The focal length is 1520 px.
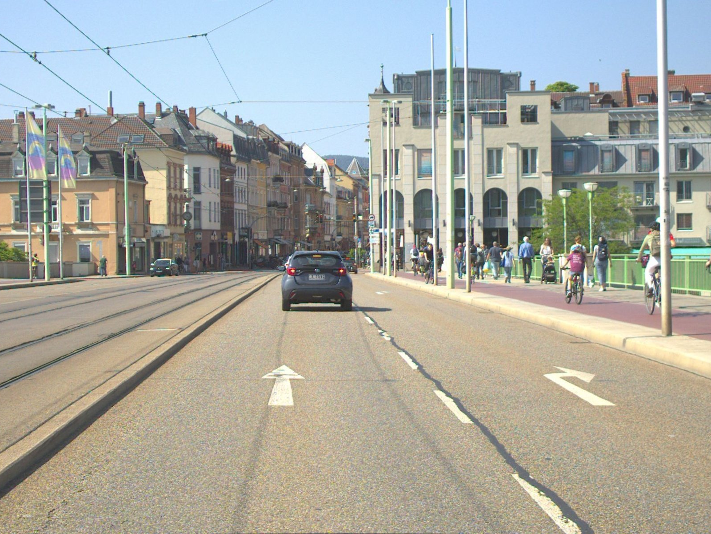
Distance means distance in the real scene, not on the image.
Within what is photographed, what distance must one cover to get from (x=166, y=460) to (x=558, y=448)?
2965mm

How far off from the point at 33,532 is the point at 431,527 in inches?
84.0

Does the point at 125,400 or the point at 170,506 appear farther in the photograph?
the point at 125,400

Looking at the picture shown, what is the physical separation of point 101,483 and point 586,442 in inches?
161

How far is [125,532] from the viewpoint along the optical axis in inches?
317

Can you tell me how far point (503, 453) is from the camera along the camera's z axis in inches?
445

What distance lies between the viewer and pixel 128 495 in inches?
364

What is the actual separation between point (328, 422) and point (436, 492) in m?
3.76

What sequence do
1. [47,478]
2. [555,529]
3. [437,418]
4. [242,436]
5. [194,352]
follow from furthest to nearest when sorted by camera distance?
[194,352]
[437,418]
[242,436]
[47,478]
[555,529]

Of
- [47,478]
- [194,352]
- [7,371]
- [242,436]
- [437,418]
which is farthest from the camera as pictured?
[194,352]

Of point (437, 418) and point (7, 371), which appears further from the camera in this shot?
point (7, 371)

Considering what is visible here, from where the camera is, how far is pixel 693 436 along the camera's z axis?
12.4m

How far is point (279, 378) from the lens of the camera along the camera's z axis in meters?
17.4

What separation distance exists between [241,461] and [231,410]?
3331 millimetres

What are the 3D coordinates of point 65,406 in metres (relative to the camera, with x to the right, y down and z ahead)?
(-2.57, 1.23, 13.44)

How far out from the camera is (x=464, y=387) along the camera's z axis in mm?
16503

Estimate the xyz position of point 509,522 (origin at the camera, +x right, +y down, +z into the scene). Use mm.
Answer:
(859, 1412, 8508)

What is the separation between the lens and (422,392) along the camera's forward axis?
1592cm

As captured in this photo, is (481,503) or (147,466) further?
(147,466)

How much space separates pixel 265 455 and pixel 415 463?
3.66 ft

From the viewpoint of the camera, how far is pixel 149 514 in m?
8.64

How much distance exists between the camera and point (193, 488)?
9581 millimetres

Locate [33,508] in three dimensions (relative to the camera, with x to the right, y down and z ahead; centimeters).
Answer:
(-185, 138, 872)
